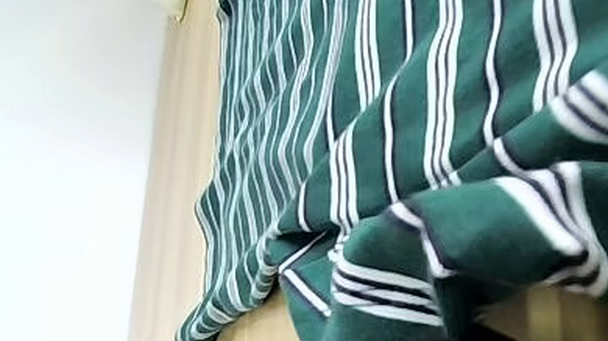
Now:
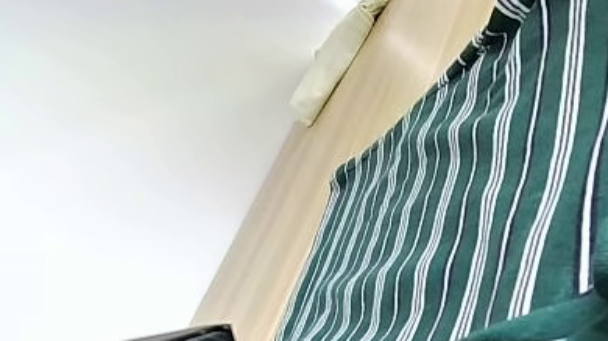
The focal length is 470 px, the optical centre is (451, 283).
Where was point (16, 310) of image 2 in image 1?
[6, 267]
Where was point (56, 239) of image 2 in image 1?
[16, 194]
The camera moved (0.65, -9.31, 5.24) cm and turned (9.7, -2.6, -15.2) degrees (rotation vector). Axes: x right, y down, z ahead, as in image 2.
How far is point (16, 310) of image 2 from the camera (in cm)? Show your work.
Same point in image 1: (6, 267)
Lens distortion: small
Without the rotation = (6, 267) rotated by (-9.7, 2.6, 15.2) degrees = (58, 237)
Parallax in y = 237 − 310 = -73 px
Pixels from centre = 237 − 283 = -46 px
Depth = (focal length × move down − pixels from centre × move ahead) / parallax = (470 × (-9.31) − (-46) × 5.24) / (-73) = (-4375.7 − (-241.04)) / (-73) = -4134.66 / (-73) = 56.6 cm
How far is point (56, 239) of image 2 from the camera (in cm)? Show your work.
Same point in image 1: (16, 194)
Lens distortion: small
Without the rotation = (16, 194) rotated by (-9.7, 2.6, 15.2) degrees = (93, 176)
Parallax in y = 176 − 239 = -63 px
Pixels from centre = 176 − 283 = -107 px
Depth = (focal length × move down − pixels from centre × move ahead) / parallax = (470 × (-9.31) − (-107) × 5.24) / (-63) = (-4375.7 − (-560.68)) / (-63) = -3815.02 / (-63) = 60.6 cm
